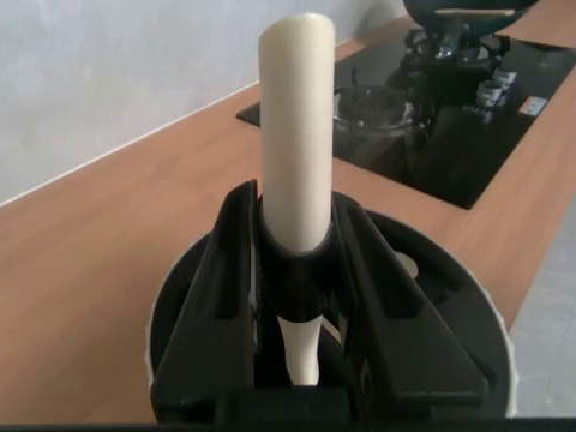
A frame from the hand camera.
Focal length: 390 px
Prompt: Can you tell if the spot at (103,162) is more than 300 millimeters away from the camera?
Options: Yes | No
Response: Yes

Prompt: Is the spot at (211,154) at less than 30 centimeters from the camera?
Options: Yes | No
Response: No

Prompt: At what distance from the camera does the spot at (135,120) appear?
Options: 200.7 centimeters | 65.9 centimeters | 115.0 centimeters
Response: 65.9 centimeters

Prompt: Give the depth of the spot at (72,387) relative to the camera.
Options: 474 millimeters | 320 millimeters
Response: 320 millimeters

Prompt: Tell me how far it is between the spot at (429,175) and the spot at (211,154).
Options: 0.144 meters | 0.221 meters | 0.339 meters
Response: 0.339 meters

